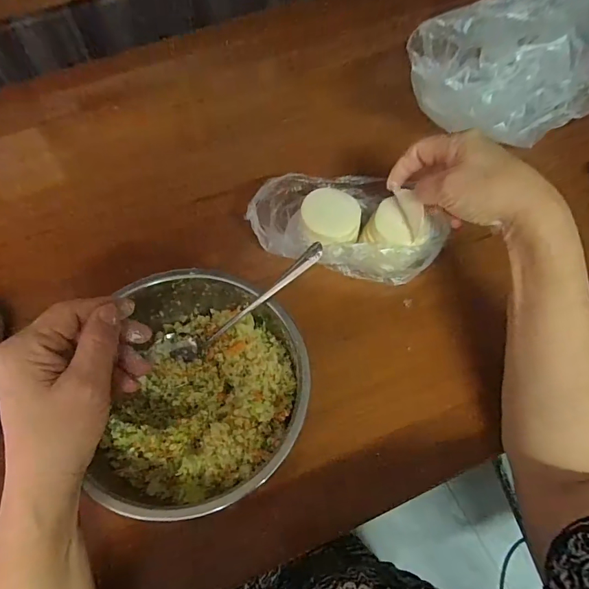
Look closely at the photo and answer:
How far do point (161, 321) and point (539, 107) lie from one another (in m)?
0.519

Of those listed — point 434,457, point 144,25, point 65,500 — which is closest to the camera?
point 65,500

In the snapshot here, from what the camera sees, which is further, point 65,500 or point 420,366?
point 420,366

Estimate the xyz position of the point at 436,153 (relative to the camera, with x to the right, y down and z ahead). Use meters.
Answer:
(0.119, -0.115, 0.370)

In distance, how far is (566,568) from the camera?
0.801 feet

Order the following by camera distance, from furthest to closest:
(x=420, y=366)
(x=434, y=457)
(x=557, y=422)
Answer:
1. (x=420, y=366)
2. (x=434, y=457)
3. (x=557, y=422)

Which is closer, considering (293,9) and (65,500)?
(65,500)

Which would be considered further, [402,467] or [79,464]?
[402,467]

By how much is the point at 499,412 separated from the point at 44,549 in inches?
13.82

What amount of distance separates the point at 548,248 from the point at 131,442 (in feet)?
1.125

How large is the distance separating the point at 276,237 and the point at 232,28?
581 millimetres

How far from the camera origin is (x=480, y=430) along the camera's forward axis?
349 millimetres

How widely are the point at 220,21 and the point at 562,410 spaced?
2.737ft

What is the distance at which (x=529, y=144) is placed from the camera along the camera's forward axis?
0.532 metres

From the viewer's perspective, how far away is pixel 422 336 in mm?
399

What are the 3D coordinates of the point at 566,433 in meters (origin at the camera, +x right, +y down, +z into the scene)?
(0.202, 0.107, 0.308)

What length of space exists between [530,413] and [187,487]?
272 millimetres

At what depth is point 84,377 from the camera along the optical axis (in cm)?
22.3

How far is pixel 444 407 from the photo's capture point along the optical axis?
36.5 centimetres

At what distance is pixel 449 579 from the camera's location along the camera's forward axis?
0.955m

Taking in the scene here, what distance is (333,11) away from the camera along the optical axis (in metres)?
0.916

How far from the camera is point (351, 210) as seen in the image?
0.425 m

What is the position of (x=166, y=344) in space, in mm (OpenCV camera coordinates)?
(-115, 47, 350)
